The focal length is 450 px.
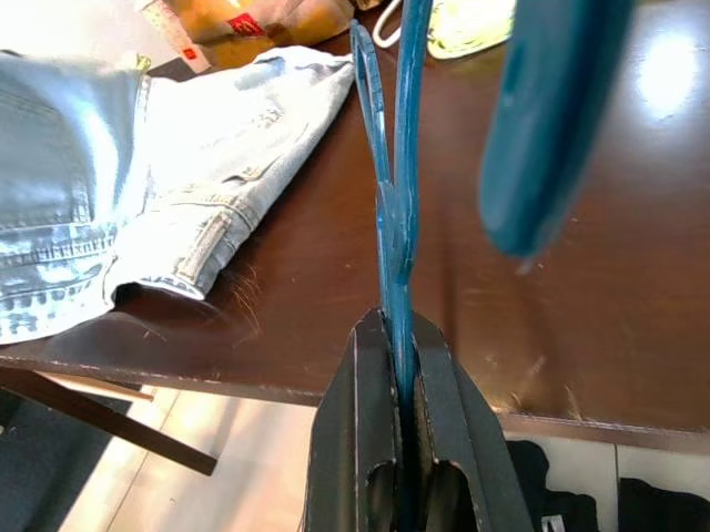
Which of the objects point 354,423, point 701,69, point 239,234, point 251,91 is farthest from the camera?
point 251,91

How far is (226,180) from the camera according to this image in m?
0.340

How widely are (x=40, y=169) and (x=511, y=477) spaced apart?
455mm

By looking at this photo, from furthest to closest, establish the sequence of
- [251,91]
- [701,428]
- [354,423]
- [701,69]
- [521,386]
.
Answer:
[251,91] > [701,69] > [521,386] > [701,428] > [354,423]

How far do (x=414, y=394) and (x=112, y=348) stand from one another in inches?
12.16

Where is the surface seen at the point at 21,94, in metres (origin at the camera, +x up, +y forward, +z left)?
(0.150, 0.397, 0.298)

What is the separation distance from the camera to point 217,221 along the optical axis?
0.302m

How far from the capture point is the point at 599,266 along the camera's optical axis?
18.6 centimetres

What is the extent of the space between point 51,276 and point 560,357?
379 mm

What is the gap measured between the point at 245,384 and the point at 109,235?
9.13 inches

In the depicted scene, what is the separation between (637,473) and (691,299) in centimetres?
72.8

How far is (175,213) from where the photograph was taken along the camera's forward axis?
321mm

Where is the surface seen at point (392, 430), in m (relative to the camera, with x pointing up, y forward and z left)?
(-0.026, 0.068, -0.006)

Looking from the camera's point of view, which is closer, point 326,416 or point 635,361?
point 326,416

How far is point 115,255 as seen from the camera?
0.344 m

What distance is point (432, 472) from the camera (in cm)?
6.5

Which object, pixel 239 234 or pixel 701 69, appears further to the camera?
pixel 239 234

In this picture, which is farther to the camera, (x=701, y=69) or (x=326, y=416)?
(x=701, y=69)

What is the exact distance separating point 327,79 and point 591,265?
313 mm

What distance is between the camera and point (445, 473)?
6.4 centimetres

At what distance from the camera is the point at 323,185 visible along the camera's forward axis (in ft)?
1.050

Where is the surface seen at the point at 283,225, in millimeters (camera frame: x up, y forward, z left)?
(25, 311, 50)

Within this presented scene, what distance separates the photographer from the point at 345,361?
8.2 cm
